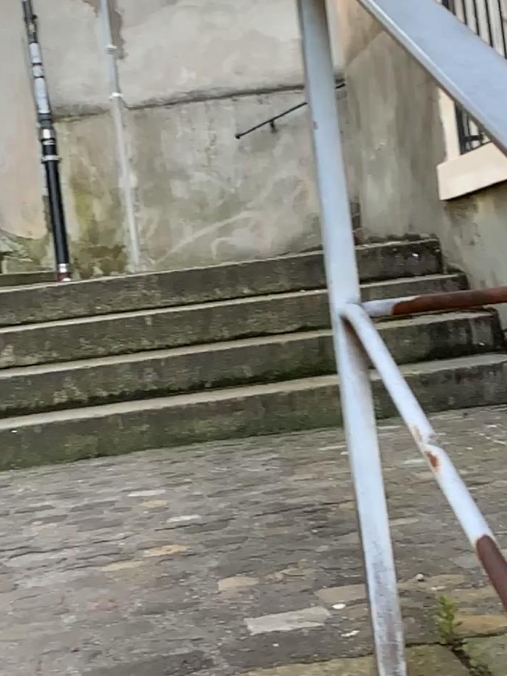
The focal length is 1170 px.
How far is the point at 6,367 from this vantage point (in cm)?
441

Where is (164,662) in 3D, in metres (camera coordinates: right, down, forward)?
(-0.12, 0.43, 1.57)

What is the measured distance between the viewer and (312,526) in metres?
2.37

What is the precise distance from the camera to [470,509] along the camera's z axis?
1.46m

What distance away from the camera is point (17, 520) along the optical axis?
2847 millimetres

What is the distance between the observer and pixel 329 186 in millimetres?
1381

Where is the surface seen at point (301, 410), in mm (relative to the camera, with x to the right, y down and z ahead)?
(164, 248, 4018)

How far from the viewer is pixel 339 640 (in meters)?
1.59

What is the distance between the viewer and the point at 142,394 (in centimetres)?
423

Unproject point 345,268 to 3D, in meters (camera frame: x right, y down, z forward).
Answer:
(0.10, -0.08, 1.32)

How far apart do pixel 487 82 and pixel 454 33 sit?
133mm

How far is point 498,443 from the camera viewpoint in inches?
119

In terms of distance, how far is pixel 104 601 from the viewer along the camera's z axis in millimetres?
1926
